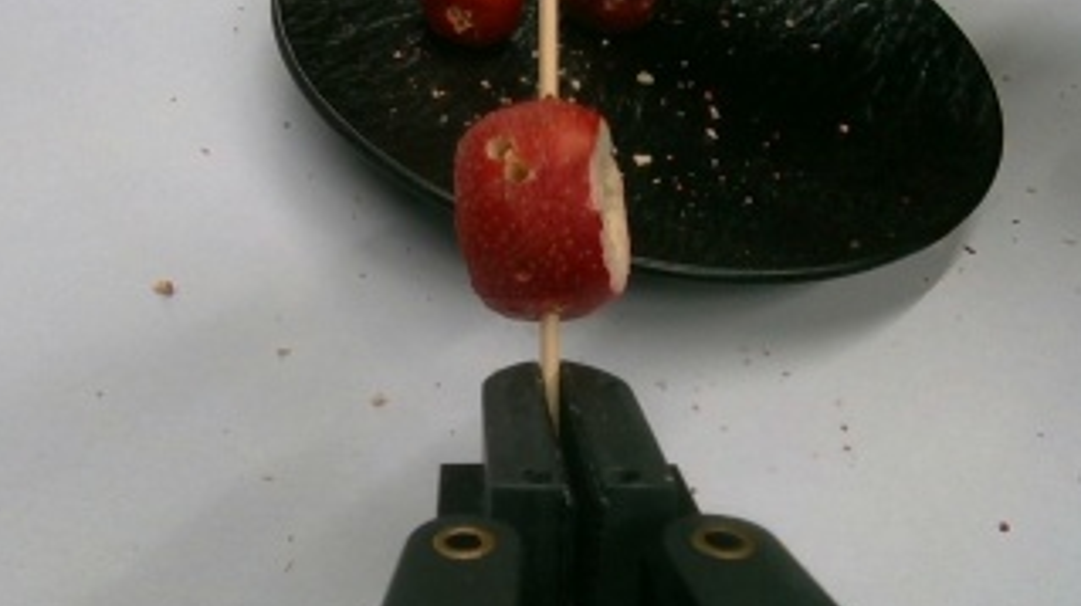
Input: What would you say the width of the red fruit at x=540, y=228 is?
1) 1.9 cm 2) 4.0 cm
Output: 1
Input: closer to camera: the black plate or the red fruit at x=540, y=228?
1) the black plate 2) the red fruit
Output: 2
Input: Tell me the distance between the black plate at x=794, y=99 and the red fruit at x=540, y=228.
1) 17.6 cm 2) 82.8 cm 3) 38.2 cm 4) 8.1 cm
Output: 1
